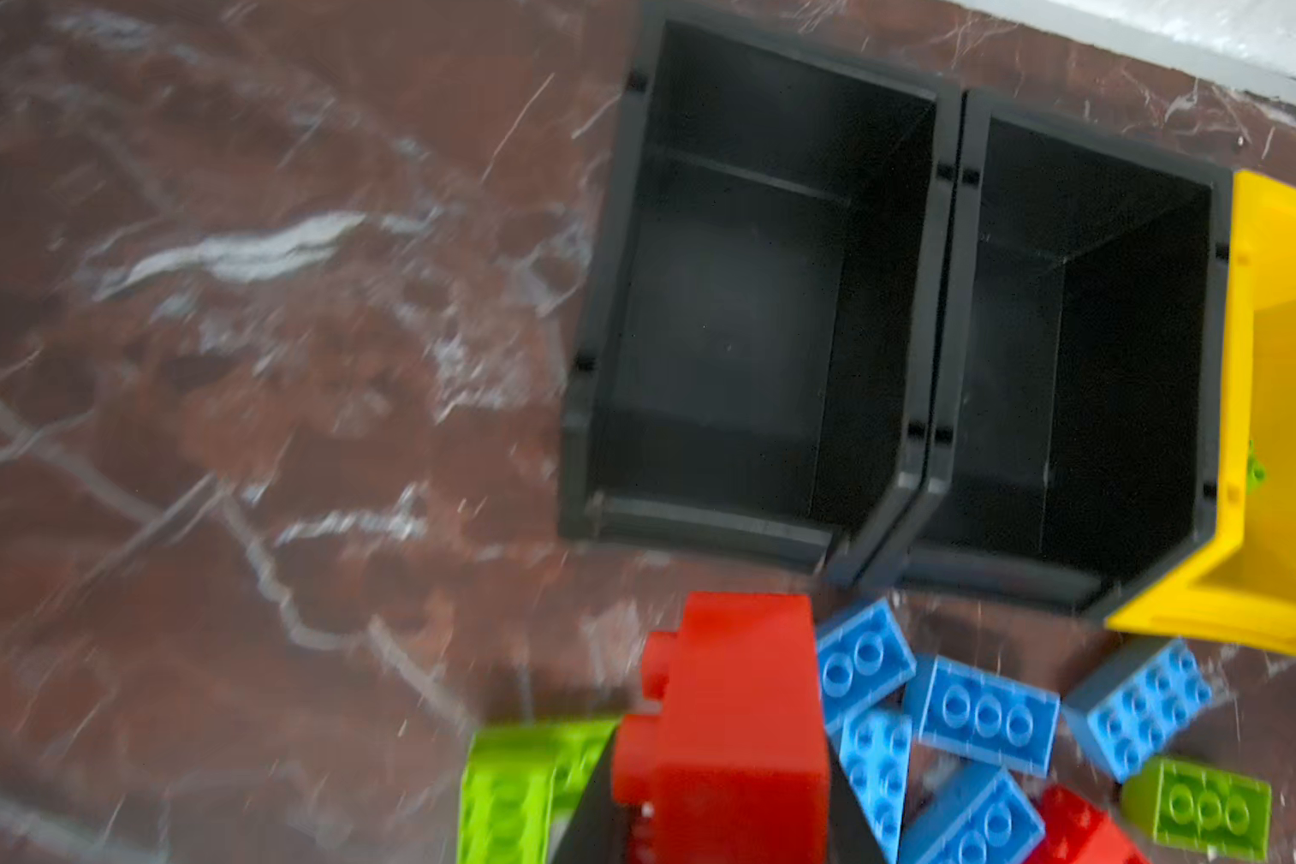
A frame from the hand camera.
Q: Suppose the right side of the image were blacked out. Would the studs-up green brick at [1195, 806] be hidden?
A: Yes
Q: Compared with the studs-up green brick at [1195, 806], is the black bin at [755, 342] the object that calls for a narrower grip from the robot hand?
A: No
Q: If a label said the black bin at [755, 342] is longer than the studs-up green brick at [1195, 806], would the label be inaccurate?
A: No
Q: Would you be wrong to say the studs-up green brick at [1195, 806] is in neither the centre nor the left of the picture?
A: No
